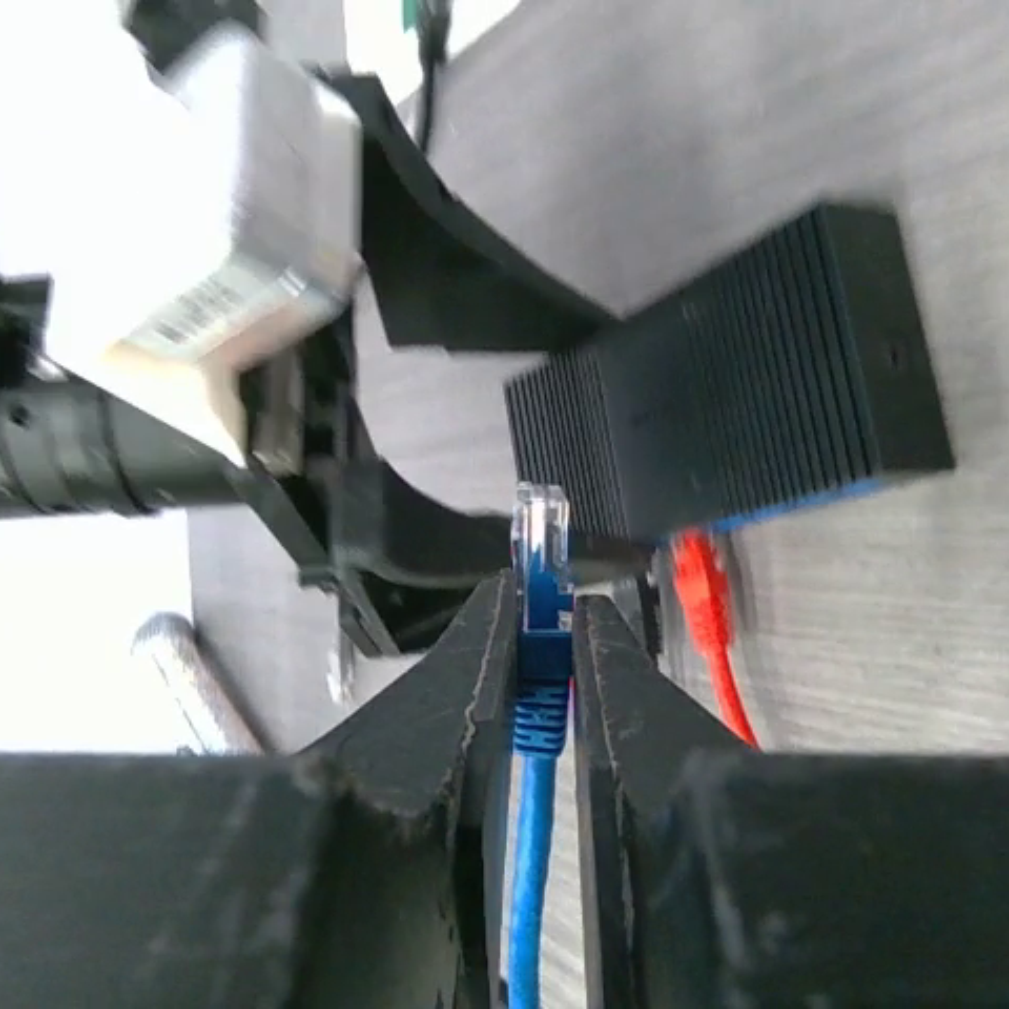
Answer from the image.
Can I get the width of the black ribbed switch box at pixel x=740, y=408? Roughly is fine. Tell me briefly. Something like 6 cm.
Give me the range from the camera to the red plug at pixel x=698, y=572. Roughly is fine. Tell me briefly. 26 cm from the camera.
